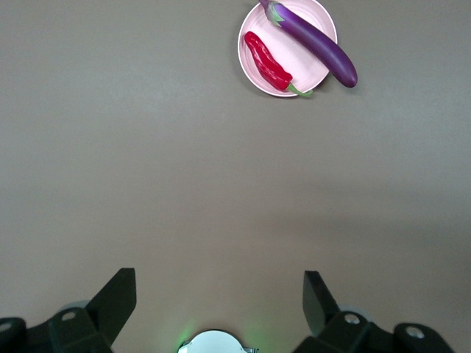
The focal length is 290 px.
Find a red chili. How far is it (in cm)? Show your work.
Position in the image: (268, 62)
Opposite edges: (244, 41), (297, 94)
Apparent span = √((297 − 244)² + (94 − 41)²) = 75 px
Real span ≈ 15.3 cm
Distance = focal length × real span / apparent span = 290 × 15.3 / 75 = 59.2 cm
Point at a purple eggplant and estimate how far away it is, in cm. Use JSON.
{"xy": [316, 40], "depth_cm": 55.2}
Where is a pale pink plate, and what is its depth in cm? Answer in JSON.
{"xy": [294, 55], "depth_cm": 59.5}
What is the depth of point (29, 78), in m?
0.626
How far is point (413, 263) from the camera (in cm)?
66.2
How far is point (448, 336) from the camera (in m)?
0.690
